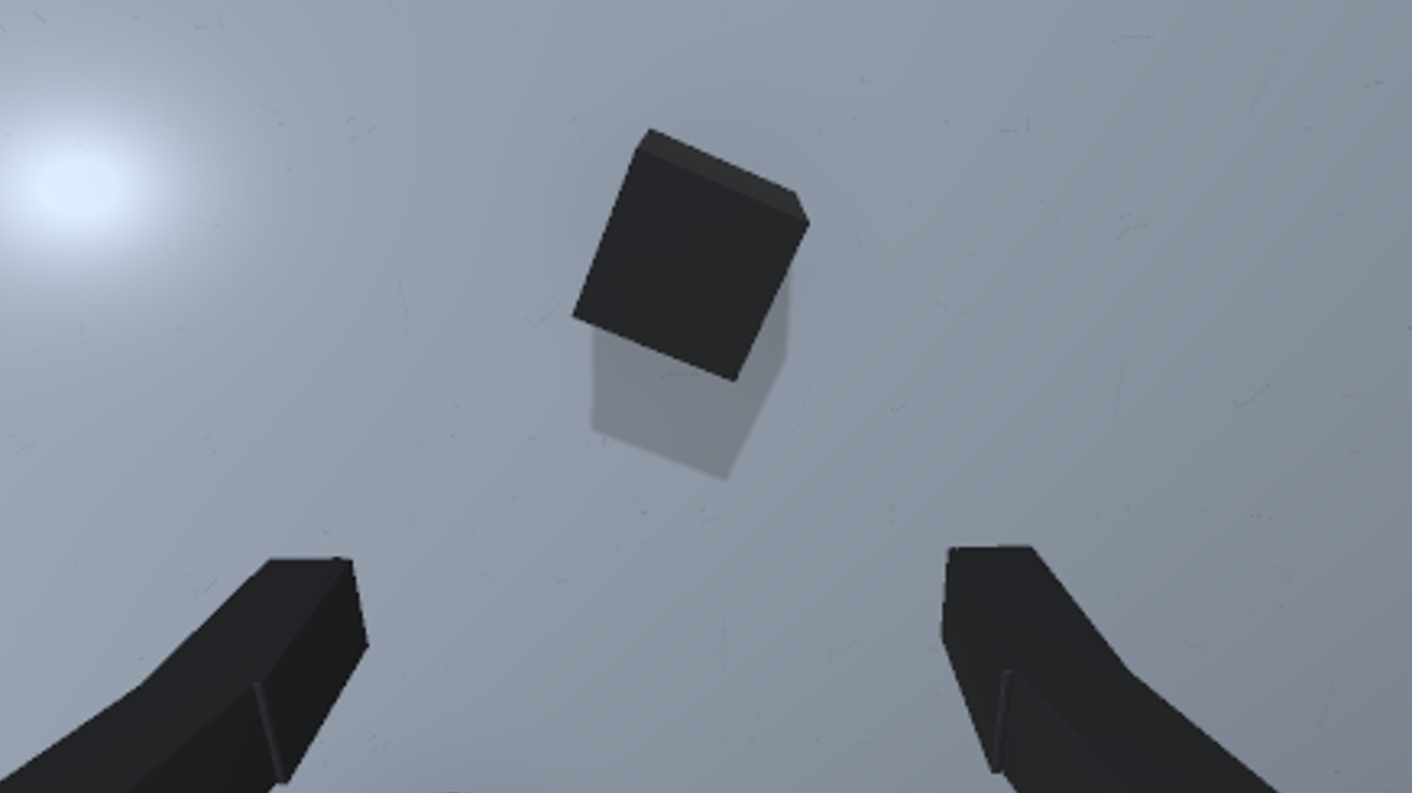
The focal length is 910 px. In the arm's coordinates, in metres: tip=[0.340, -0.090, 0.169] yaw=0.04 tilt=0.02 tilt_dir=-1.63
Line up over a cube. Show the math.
Cube: at (691, 257)
Going straight down, the gripper lands at: (687, 306)
Error right in the image ≈ 0.001 m
Error up in the image ≈ 0.012 m
Image right, in the arm's axes = (cos(yaw), sin(yaw)) = (cos(0.04), sin(0.04)) = (0.999, 0.040)
Image up, in the arm's axes = (-sin(yaw), cos(yaw)) = (-0.040, 0.999)
Move = error right · image right + error up · image up = 0.001 · (0.999, 0.040) + 0.012 · (-0.040, 0.999) = (0.001, 0.012) m
Goal = tip + move = (0.340, -0.090) + (0.001, 0.012) = (0.341, -0.078) m
Distance to move = √(0.001² + 0.012²) = 0.012 m
Lined up before moving (within 0.02 m)? 0.012 < 0.02, so yes
